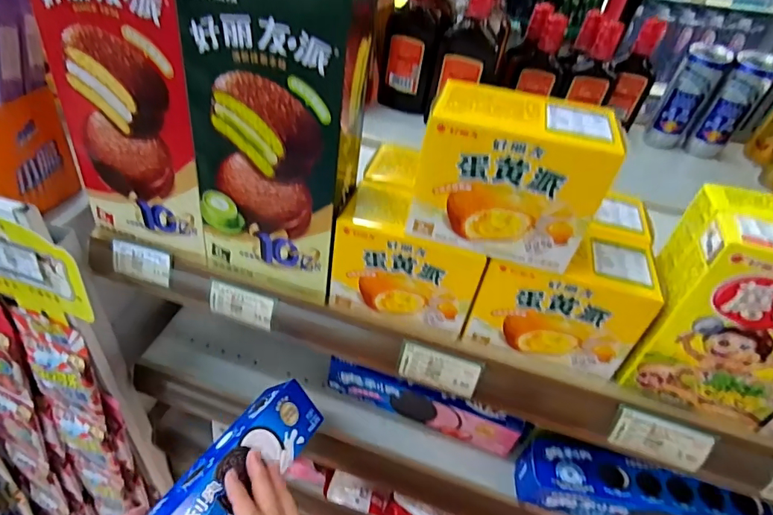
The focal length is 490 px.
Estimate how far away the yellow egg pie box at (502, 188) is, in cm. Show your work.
Opposite edges: (420, 148), (609, 192)
Actual span ≈ 12.5 cm
Apparent span = √((609 - 420)² + (192 - 148)²) = 194 px
Depth = focal length × actual span / apparent span = 490 × 12.5 / 194 = 31.6 cm
